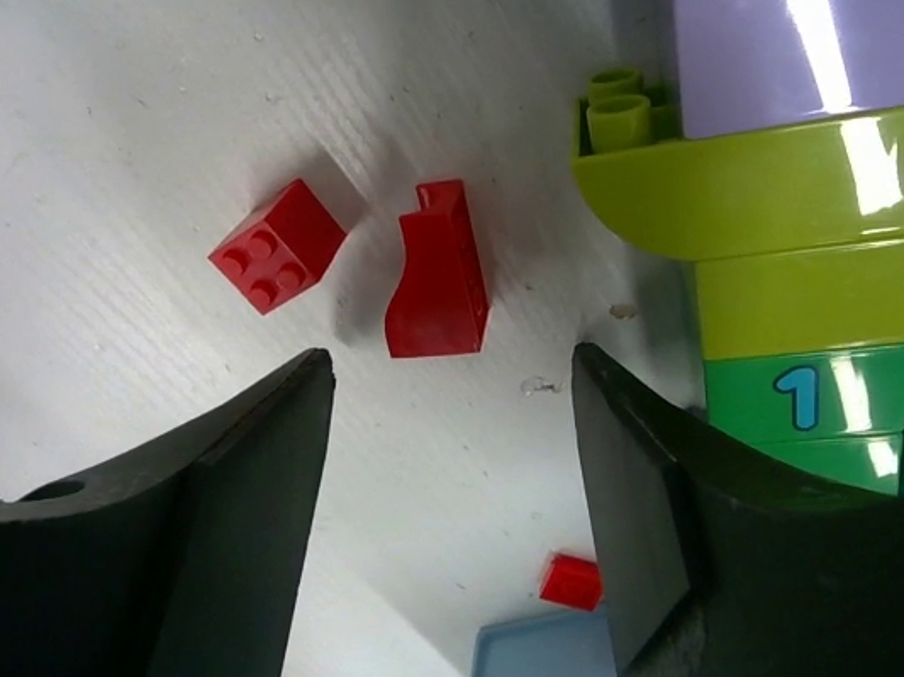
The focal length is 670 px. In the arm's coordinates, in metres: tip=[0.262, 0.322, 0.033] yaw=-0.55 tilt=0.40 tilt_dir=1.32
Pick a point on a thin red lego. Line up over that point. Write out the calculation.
Thin red lego: at (440, 307)
Going straight down, the gripper lands at: (455, 345)
Gap right in the picture ≈ 0.000 m
Gap up in the picture ≈ 0.020 m
Picture right, in the arm's axes = (cos(yaw), sin(yaw)) = (cos(-0.55), sin(-0.55)) = (0.853, -0.523)
Picture up, in the arm's axes = (-sin(yaw), cos(yaw)) = (0.523, 0.853)
Move = gap right · picture right + gap up · picture up = 0.000 · (0.853, -0.523) + 0.020 · (0.523, 0.853) = (0.010, 0.017) m
New position = tip + move = (0.262, 0.322) + (0.010, 0.017) = (0.272, 0.339) m
Length of the move = √(0.010² + 0.017²) = 0.01972 m
Lined up before the move (within 0.02 m)? 0.01972 < 0.02, so yes
